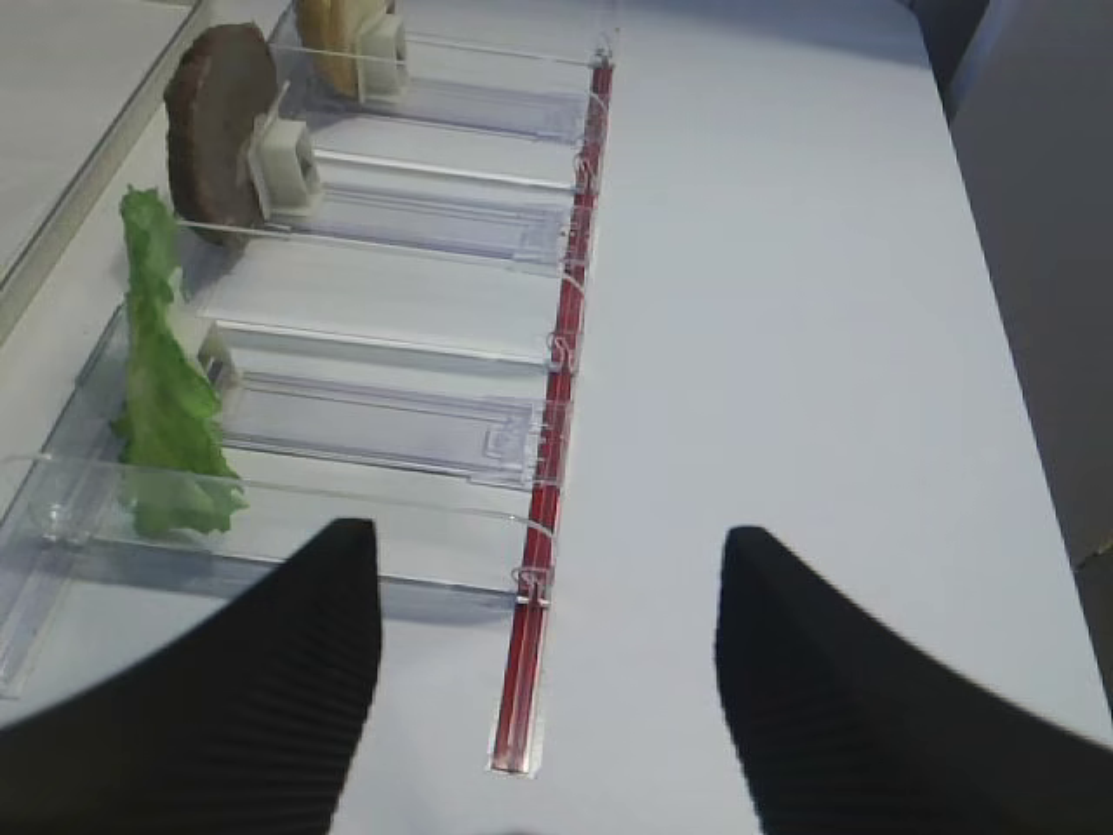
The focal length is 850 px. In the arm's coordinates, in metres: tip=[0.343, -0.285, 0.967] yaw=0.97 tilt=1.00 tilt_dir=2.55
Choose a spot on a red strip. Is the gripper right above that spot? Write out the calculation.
Red strip: at (524, 665)
Going straight down, the gripper lands at: (560, 797)
Offset right in the picture ≈ -0.013 m
Offset up in the picture ≈ 0.040 m
Picture right, in the arm's axes = (cos(yaw), sin(yaw)) = (cos(0.97), sin(0.97)) = (0.565, 0.825)
Picture up, in the arm's axes = (-sin(yaw), cos(yaw)) = (-0.825, 0.565)
Move = offset right × picture right + offset up × picture up = -0.013 × (0.565, 0.825) + 0.040 × (-0.825, 0.565) = (-0.040, 0.012) m
Target = tip + move = (0.343, -0.285) + (-0.040, 0.012) = (0.303, -0.273) m
Distance to move = √((-0.040)² + 0.012²) = 0.042 m
Lined up (within 0.02 m)? 0.042 ≥ 0.02, so no
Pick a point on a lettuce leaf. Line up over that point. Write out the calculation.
Lettuce leaf: at (167, 427)
Going straight down, the gripper lands at: (560, 797)
Offset right in the picture ≈ -0.123 m
Offset up in the picture ≈ 0.094 m
Picture right, in the arm's axes = (cos(yaw), sin(yaw)) = (cos(0.97), sin(0.97)) = (0.565, 0.825)
Picture up, in the arm's axes = (-sin(yaw), cos(yaw)) = (-0.825, 0.565)
Move = offset right × picture right + offset up × picture up = -0.123 × (0.565, 0.825) + 0.094 × (-0.825, 0.565) = (-0.147, -0.048) m
Target = tip + move = (0.343, -0.285) + (-0.147, -0.048) = (0.196, -0.333) m
Distance to move = √((-0.147)² + (-0.048)²) = 0.155 m
Lined up already (within 0.02 m)? 0.155 ≥ 0.02, so no
